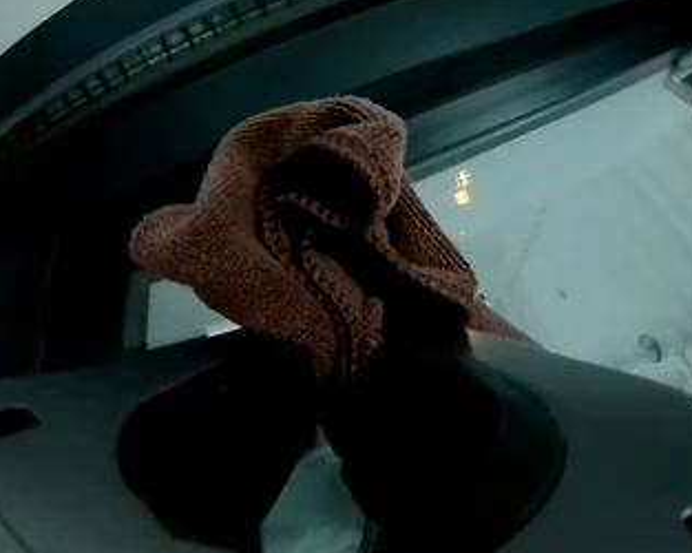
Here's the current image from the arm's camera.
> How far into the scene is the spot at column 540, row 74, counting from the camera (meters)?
0.22 m.
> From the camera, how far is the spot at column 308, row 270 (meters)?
0.09 m.
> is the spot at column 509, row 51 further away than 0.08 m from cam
Yes.
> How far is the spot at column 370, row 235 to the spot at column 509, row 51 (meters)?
0.22 m.
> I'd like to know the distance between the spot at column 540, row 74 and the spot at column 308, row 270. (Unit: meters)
0.27 m.
